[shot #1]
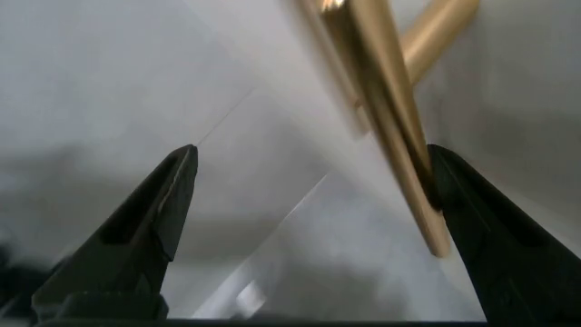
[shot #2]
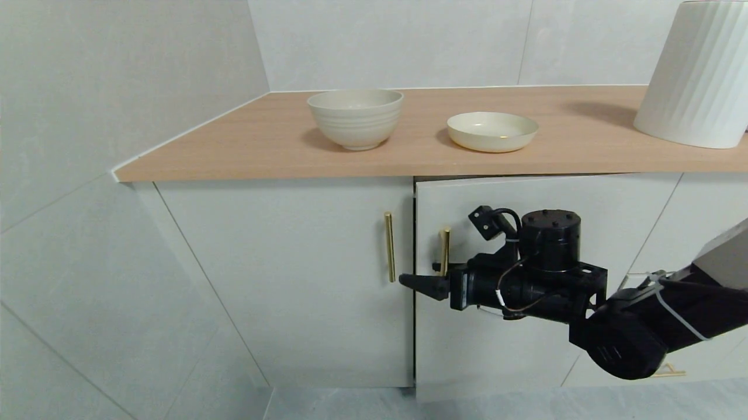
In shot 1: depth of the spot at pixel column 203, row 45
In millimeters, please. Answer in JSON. {"result_mm": 499}
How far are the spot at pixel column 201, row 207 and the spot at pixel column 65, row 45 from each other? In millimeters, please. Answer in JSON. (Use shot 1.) {"result_mm": 398}
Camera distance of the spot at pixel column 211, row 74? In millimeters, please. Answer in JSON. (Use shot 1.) {"result_mm": 531}
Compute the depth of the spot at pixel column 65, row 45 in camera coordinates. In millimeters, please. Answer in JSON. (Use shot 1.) {"result_mm": 401}
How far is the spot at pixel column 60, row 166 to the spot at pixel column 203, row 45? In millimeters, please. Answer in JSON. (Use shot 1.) {"result_mm": 308}
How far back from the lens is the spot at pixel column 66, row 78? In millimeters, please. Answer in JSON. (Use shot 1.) {"result_mm": 423}
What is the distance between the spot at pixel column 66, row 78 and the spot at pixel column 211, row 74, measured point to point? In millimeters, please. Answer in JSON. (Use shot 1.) {"result_mm": 213}
